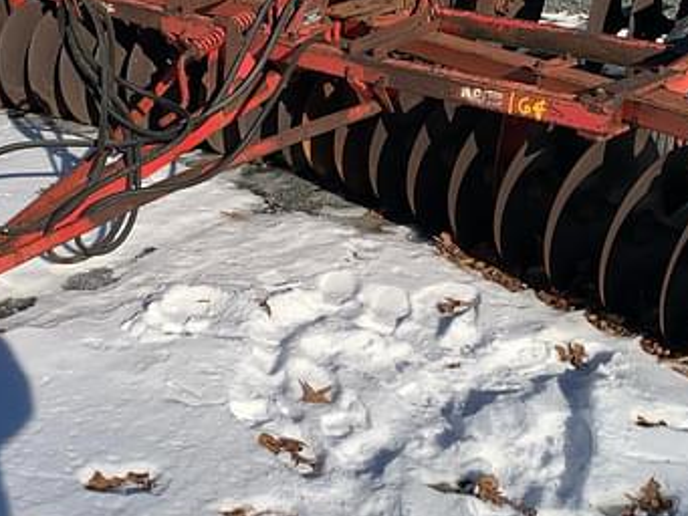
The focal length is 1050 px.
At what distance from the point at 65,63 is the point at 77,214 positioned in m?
1.67

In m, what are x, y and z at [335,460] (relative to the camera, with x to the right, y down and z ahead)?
(-0.02, 0.55, 2.87)

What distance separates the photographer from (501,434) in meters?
2.95

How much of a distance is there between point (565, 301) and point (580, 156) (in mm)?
531

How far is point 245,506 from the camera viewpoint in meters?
2.66

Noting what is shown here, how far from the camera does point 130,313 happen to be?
349cm

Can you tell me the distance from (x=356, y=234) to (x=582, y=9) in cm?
424

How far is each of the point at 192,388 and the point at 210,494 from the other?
0.49 metres

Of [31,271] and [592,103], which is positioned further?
[31,271]

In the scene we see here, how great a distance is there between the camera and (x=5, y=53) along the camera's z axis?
516cm

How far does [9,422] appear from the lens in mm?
2935

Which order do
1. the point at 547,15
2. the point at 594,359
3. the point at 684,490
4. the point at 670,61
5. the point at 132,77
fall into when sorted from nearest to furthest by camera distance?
the point at 684,490
the point at 594,359
the point at 670,61
the point at 132,77
the point at 547,15

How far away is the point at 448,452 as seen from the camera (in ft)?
9.49

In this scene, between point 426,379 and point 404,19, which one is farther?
point 404,19

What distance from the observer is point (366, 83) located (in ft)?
12.1

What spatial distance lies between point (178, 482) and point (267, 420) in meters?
0.38

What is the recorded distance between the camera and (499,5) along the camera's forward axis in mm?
5135

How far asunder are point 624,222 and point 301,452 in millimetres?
1296

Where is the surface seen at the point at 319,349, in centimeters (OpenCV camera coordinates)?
(-8, 29, 335)

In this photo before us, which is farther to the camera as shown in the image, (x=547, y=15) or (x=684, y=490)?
(x=547, y=15)

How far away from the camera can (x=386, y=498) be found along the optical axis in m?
2.71

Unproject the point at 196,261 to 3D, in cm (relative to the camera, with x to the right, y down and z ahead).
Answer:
(-55, 1, 387)

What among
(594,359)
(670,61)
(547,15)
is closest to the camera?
(594,359)
